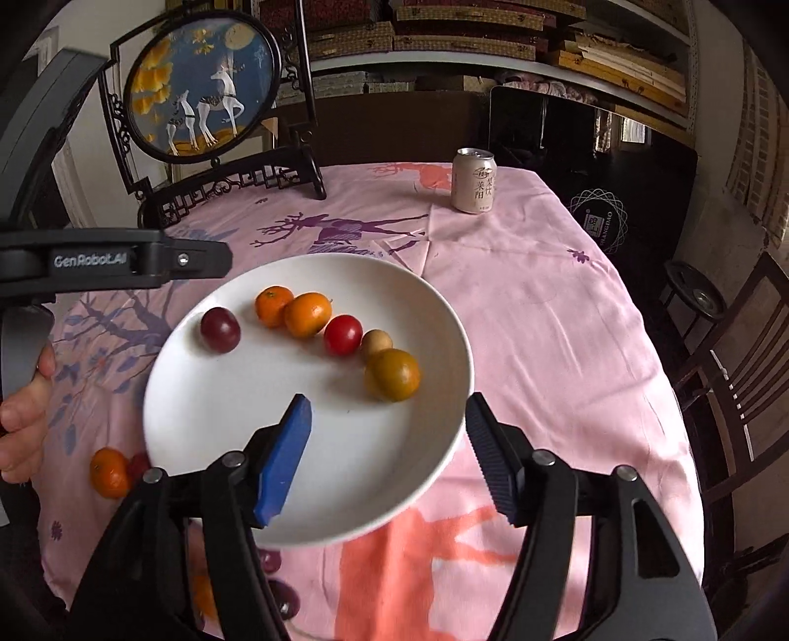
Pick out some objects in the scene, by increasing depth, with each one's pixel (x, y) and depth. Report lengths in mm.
1. dark red grape: [271, 561]; 122 mm
2. white plate: [364, 460]; 180 mm
3. orange citrus fruit: [392, 374]; 191 mm
4. small beige round fruit: [375, 341]; 222 mm
5. red cherry tomato: [343, 335]; 225 mm
6. dark red grape: [220, 329]; 227 mm
7. orange citrus fruit: [304, 316]; 235 mm
8. orange citrus fruit: [270, 304]; 248 mm

